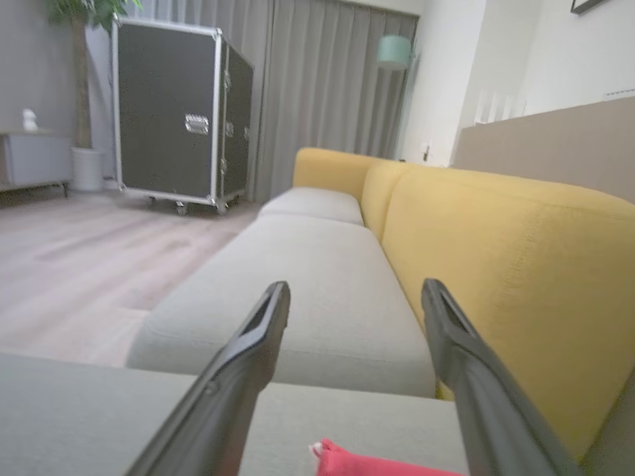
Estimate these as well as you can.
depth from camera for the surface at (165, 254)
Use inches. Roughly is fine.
~72 inches

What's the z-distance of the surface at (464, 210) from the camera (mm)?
~670 millimeters

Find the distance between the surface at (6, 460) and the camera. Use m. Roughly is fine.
~0.27 meters

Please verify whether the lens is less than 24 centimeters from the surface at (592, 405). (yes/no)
no

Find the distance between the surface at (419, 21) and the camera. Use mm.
~3220 millimeters

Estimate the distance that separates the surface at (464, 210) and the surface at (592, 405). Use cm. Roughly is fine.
~43 centimeters

